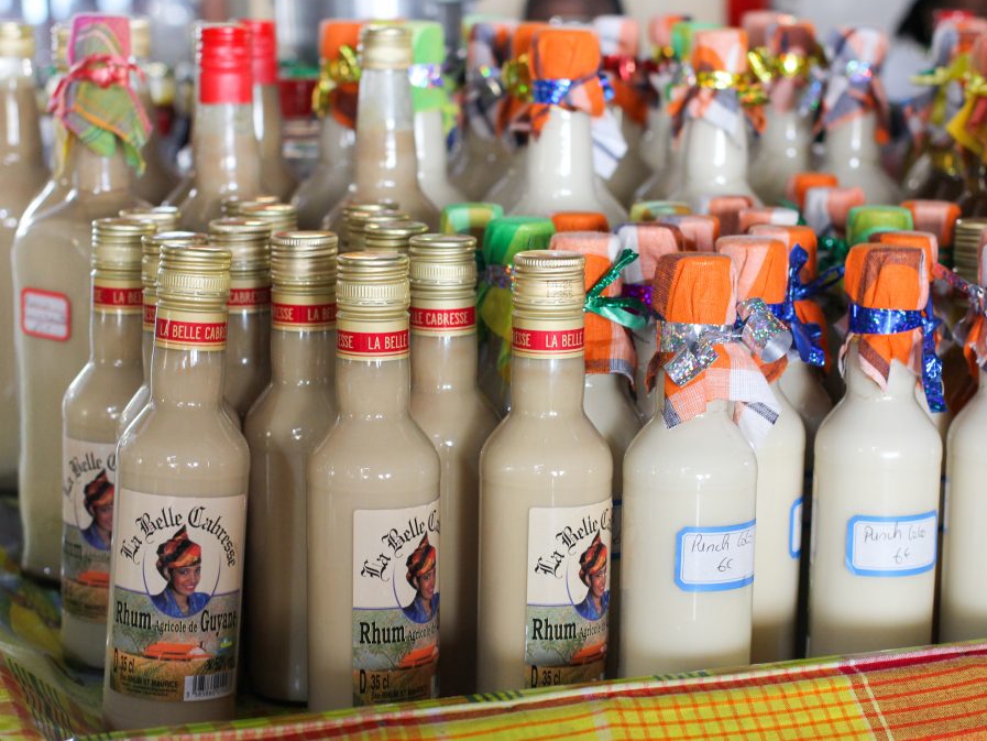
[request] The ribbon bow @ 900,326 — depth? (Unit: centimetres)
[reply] 99.1 cm
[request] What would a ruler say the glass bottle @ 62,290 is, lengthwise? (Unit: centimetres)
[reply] 31.1 cm
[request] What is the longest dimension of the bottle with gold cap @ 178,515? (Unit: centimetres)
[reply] 21.1 cm
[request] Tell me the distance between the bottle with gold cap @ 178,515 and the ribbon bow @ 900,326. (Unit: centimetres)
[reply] 33.6 cm
